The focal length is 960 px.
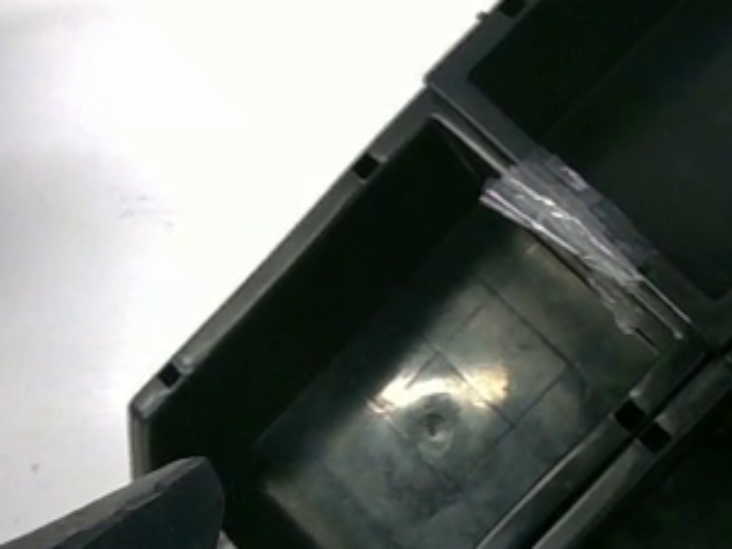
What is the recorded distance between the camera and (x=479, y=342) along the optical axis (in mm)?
354

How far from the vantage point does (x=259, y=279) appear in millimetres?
303

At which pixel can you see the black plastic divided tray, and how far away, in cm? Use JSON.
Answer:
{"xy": [699, 337], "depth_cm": 24.7}

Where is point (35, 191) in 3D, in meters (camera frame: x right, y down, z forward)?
(-0.138, -0.034, 0.437)

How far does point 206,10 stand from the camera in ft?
1.402

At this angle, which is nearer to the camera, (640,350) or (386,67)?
(640,350)

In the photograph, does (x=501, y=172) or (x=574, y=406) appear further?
(x=574, y=406)

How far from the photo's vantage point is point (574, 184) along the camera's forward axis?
266mm

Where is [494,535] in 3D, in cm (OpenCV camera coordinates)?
(3.6, 7.3, 26.2)

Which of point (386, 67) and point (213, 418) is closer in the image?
point (213, 418)

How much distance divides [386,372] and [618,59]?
144 mm

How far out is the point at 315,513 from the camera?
0.362 m

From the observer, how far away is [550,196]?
10.52 inches

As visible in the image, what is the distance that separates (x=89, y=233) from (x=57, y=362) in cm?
5.5

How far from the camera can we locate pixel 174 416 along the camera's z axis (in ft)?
1.036

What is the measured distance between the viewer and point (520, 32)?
29.1 centimetres

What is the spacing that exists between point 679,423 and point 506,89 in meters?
0.121
